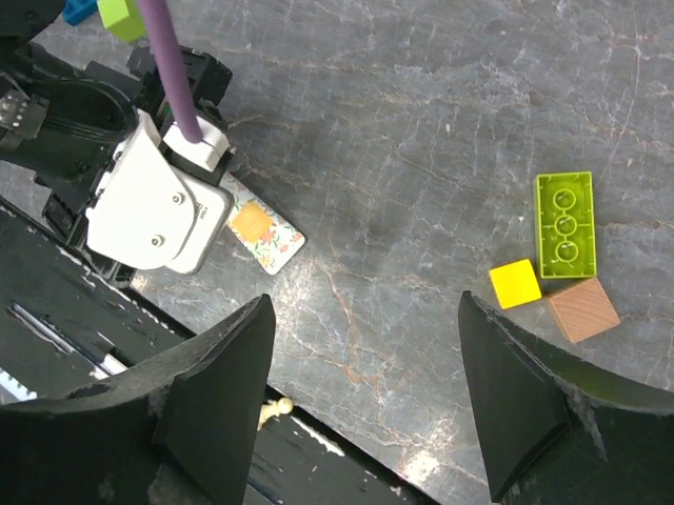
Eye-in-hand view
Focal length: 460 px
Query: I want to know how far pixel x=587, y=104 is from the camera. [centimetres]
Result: Approximately 28.5 cm.
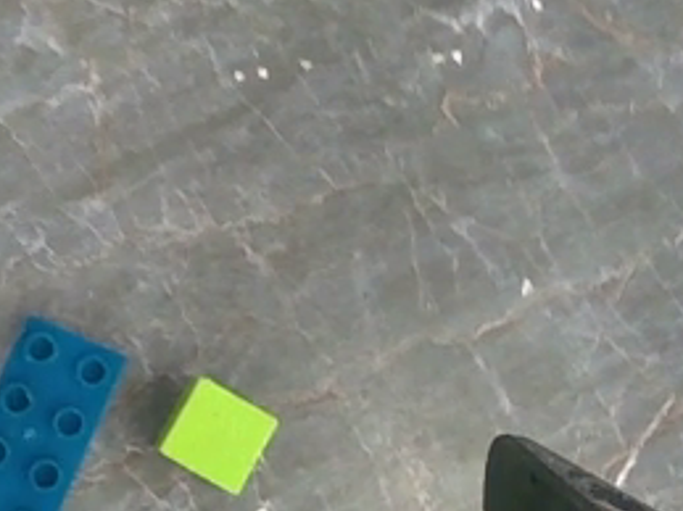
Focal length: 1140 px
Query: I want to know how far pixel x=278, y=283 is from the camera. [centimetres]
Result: Approximately 34.3 cm.
